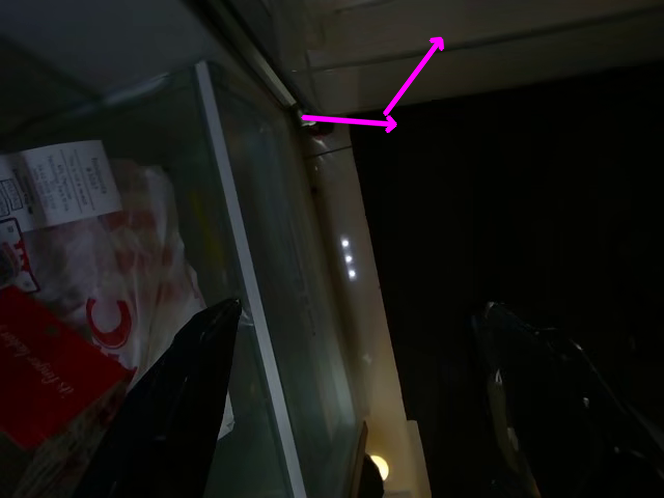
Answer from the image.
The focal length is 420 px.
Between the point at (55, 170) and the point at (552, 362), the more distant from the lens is the point at (55, 170).
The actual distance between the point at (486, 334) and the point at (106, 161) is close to 0.224 m.
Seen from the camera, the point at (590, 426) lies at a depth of 0.067 m.
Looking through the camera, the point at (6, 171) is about 0.204 m away.
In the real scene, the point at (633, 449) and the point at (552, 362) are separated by 0.018 m, point to point.
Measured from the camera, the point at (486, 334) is 0.107 m away.
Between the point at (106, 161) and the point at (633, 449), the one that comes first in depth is the point at (633, 449).
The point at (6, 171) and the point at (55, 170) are 0.020 m apart.
